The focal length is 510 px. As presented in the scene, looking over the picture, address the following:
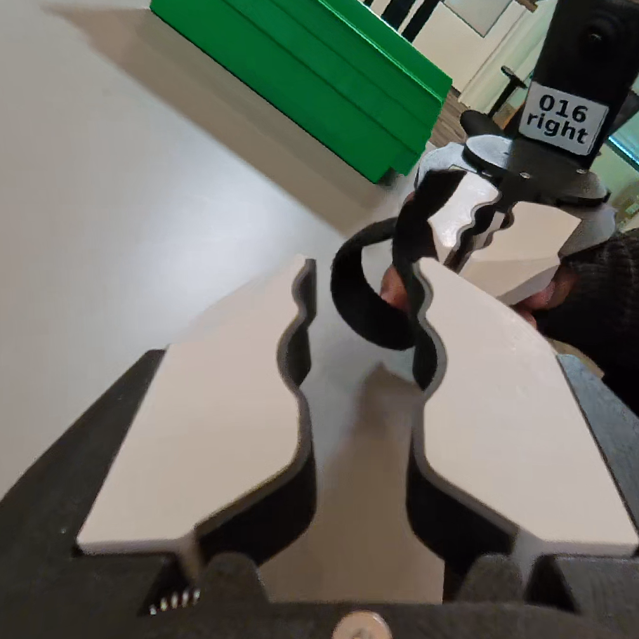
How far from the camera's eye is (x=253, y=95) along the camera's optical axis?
1.580 feet

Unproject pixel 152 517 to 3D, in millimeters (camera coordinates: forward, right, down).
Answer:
(70, -21, 25)

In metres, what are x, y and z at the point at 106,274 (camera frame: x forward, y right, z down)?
(0.235, -0.091, -0.021)

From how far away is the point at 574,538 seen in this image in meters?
0.062

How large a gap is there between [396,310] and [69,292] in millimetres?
132

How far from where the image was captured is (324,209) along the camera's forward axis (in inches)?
15.77

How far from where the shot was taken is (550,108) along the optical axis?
0.241m

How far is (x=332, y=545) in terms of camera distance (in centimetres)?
20.3

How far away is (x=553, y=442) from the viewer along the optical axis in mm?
74

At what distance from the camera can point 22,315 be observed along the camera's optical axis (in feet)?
0.656

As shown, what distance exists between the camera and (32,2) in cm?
36.5

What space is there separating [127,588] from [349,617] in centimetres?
2.6

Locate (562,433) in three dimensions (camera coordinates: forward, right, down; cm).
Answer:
(7.5, 3.7, 1.7)

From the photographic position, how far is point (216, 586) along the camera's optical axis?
0.200 ft

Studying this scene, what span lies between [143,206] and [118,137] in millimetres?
63
